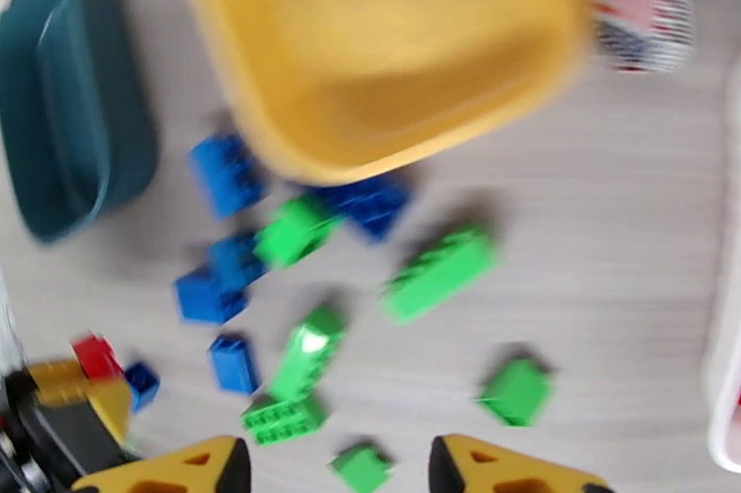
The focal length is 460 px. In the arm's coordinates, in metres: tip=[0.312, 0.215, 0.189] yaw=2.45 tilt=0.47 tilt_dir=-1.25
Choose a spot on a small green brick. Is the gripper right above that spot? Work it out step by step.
Small green brick: pixel (360, 467)
Spot straight below the gripper: (468, 269)
Error right in the image: about -0.061 m
Error up in the image: about -0.160 m
Image right, in the arm's axes = (cos(yaw), sin(yaw)) = (cos(2.45), sin(2.45)) = (-0.770, 0.638)
Image up, in the arm's axes = (-sin(yaw), cos(yaw)) = (-0.638, -0.770)
Move = error right * image right + error up * image up = -0.061 * (-0.770, 0.638) + (-0.160) * (-0.638, -0.770) = (0.149, 0.084) m
Goal = tip + move = (0.312, 0.215) + (0.149, 0.084) = (0.461, 0.299) m
Length of the move = sqrt(0.149^2 + 0.084^2) = 0.171 m
Lined up (within 0.02 m)? 0.171 >= 0.02, so no
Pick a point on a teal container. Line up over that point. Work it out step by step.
Teal container: pixel (75, 124)
Spot straight below the gripper: (468, 269)
Error right in the image: about -0.344 m
Error up in the image: about 0.086 m
Image right, in the arm's axes = (cos(yaw), sin(yaw)) = (cos(2.45), sin(2.45)) = (-0.770, 0.638)
Image up, in the arm's axes = (-sin(yaw), cos(yaw)) = (-0.638, -0.770)
Move = error right * image right + error up * image up = -0.344 * (-0.770, 0.638) + 0.086 * (-0.638, -0.770) = (0.210, -0.286) m
Goal = tip + move = (0.312, 0.215) + (0.210, -0.286) = (0.522, -0.071) m
Length of the move = sqrt(0.210^2 + (-0.286)^2) = 0.355 m
Already lined up (within 0.02 m)? 0.355 >= 0.02, so no
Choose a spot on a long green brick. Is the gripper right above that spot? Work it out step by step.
Long green brick: pixel (312, 342)
Spot straight below the gripper: (468, 269)
Error right in the image: about -0.087 m
Error up in the image: about -0.056 m
Image right, in the arm's axes = (cos(yaw), sin(yaw)) = (cos(2.45), sin(2.45)) = (-0.770, 0.638)
Image up, in the arm's axes = (-sin(yaw), cos(yaw)) = (-0.638, -0.770)
Move = error right * image right + error up * image up = -0.087 * (-0.770, 0.638) + (-0.056) * (-0.638, -0.770) = (0.103, -0.012) m
Goal = tip + move = (0.312, 0.215) + (0.103, -0.012) = (0.415, 0.203) m
Length of the move = sqrt(0.103^2 + (-0.012)^2) = 0.104 m
Lined up (within 0.02 m)? 0.104 >= 0.02, so no
